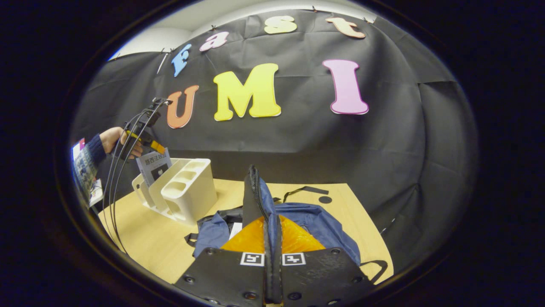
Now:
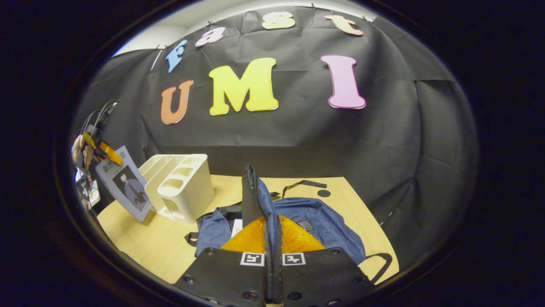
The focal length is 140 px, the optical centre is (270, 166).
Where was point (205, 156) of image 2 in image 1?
[208, 160]
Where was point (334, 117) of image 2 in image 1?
[336, 123]
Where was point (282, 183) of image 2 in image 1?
[283, 189]
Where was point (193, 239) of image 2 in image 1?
[192, 240]
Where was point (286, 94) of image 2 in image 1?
[289, 100]
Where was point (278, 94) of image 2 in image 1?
[280, 100]
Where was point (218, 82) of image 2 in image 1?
[222, 88]
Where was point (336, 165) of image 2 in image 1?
[338, 172]
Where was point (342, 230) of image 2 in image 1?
[340, 237]
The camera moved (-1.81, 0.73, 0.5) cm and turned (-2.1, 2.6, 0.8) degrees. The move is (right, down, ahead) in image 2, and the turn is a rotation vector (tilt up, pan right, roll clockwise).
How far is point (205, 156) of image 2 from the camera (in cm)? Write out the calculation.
Same point in image 1: (208, 160)
Lens distortion: small
With the camera's turn undone = (208, 160) rotated by (2.1, -2.6, -0.8) degrees = (200, 156)
Shift in x = 200 - 205 = -5 px, too small to triangulate
Depth by eye ≈ 48.2 cm
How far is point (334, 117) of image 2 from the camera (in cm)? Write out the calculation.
Same point in image 1: (336, 123)
Lens distortion: too large to triangulate
Depth by eye ≈ 49.5 cm
